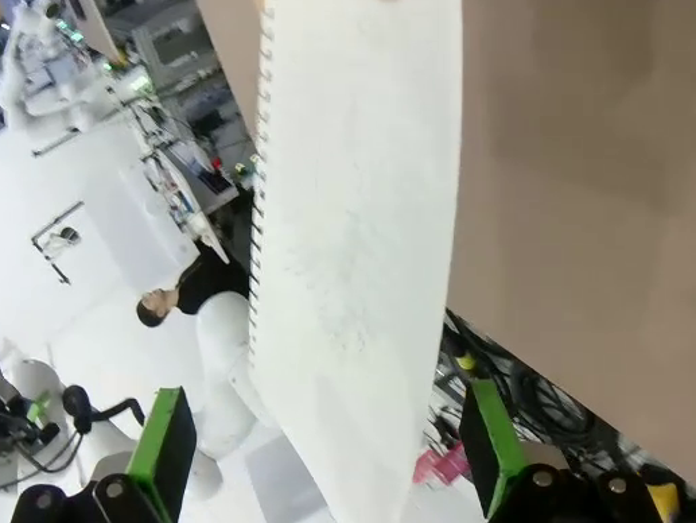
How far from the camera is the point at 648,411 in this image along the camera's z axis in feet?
1.100

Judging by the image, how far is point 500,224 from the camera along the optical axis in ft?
1.240

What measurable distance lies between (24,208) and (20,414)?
2630mm

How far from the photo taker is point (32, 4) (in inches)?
58.28

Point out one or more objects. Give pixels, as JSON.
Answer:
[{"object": "paper", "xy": [356, 254]}]

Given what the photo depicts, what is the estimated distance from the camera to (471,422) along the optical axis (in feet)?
0.423

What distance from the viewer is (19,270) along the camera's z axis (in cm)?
248.5

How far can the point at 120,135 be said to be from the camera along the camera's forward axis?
241.1cm

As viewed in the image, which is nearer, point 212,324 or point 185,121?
point 212,324

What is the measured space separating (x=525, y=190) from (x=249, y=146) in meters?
2.912

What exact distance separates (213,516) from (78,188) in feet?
6.218

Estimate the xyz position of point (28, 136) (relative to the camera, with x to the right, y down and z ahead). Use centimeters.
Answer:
(-135.7, -53.6, 171.9)

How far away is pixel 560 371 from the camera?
0.420 meters

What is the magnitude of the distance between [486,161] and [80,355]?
297.2 cm

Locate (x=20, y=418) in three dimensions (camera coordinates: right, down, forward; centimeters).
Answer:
(-32.6, 15.1, 38.9)

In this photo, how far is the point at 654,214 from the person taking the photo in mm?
241

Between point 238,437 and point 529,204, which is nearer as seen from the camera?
point 529,204

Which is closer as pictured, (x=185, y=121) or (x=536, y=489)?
(x=536, y=489)
